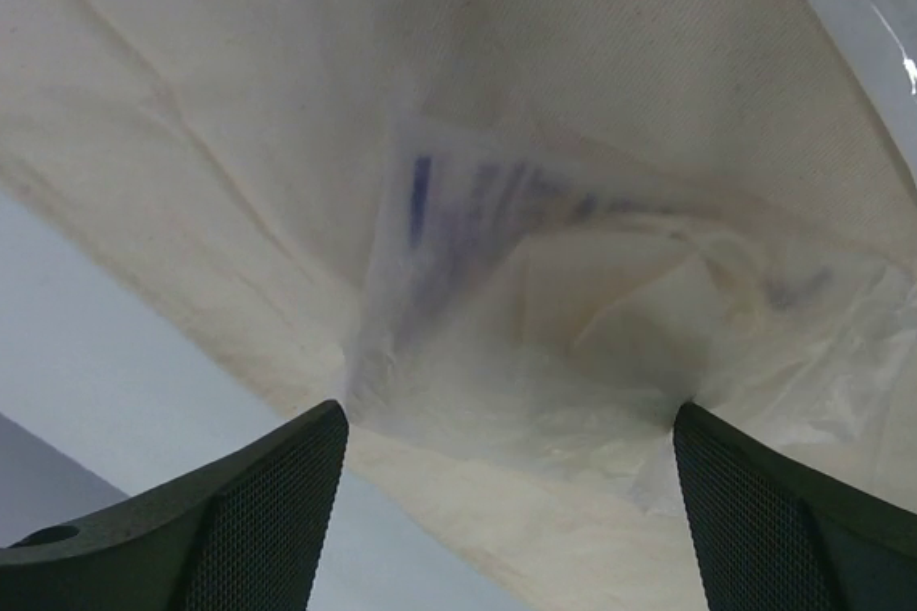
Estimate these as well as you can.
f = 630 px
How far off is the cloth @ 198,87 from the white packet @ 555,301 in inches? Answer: 3.4 in
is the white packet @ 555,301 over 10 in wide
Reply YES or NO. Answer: NO
